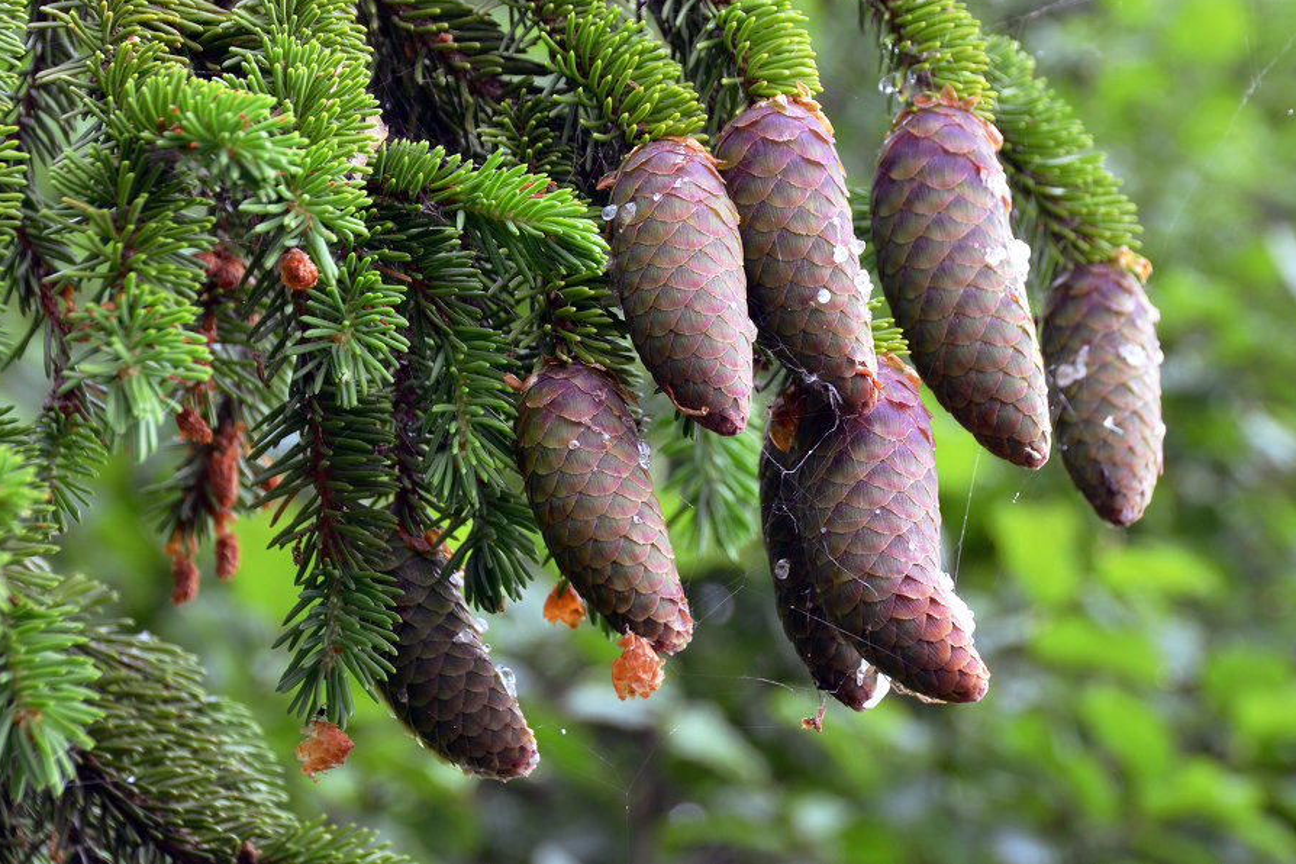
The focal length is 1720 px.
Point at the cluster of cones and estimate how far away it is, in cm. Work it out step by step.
Position in the image: (827, 415)
Opposite edges: (392, 705), (1130, 257)
Span in pixels = sqrt((1130 - 392)^2 + (705 - 257)^2) = 863 px
True span: about 17.9 cm
Depth = focal length * true span / span in pixels = 1720 * 17.9 / 863 = 35.7 cm
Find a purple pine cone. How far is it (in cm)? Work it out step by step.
Position in the image: (960, 276)
Opposite edges: (918, 105), (1016, 464)
Span in pixels = sqrt((1016 - 918)^2 + (464 - 105)^2) = 372 px
True span: about 7.9 cm
Depth = focal length * true span / span in pixels = 1720 * 7.9 / 372 = 36.5 cm
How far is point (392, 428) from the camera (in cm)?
37.0
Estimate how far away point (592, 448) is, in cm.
34.3
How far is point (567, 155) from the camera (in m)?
0.39
